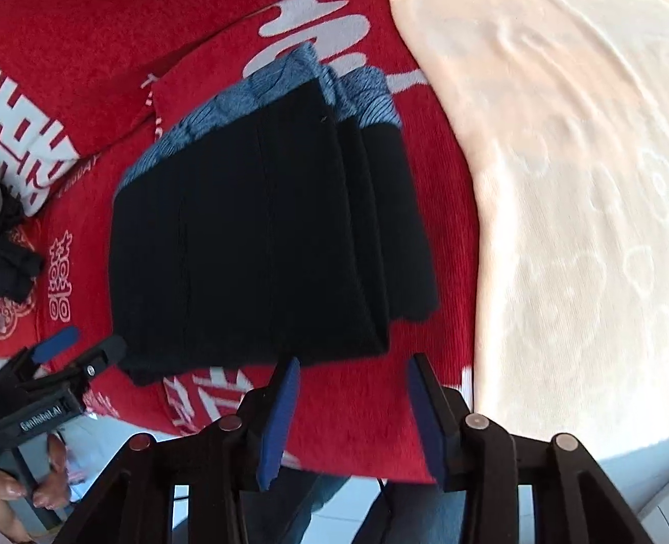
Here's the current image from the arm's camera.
Of the point at (367, 270) and the point at (254, 64), the one sitting further away is the point at (254, 64).
The estimated depth of the point at (243, 287) from the camera is 7 inches.
The real-world distance between the point at (263, 271) and the point at (174, 432) is approximately 14 inches.
Of the point at (174, 432) and the point at (376, 259), the one with the larger depth is the point at (174, 432).
Taking depth into account, the point at (574, 175) and the point at (376, 259) are 5 inches apart.
The z-distance from the camera to the point at (574, 175) is 6 inches.
